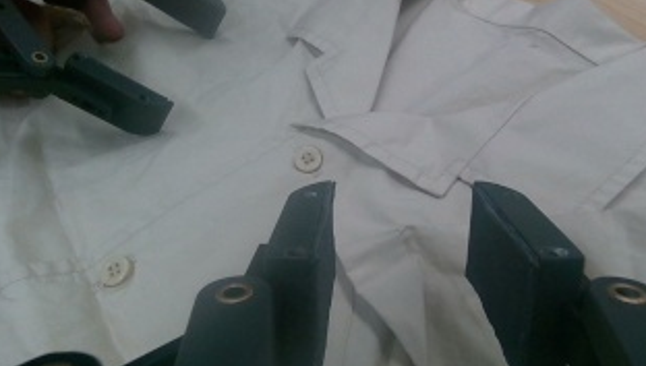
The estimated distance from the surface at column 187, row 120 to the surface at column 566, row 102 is 0.156 metres.
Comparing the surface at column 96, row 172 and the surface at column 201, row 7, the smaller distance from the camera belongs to the surface at column 96, row 172.
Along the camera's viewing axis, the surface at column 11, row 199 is 0.170 metres out.
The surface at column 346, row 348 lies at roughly 0.128 metres from the camera.
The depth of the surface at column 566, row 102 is 0.162 metres.
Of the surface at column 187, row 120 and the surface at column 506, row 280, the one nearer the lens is the surface at column 506, row 280.
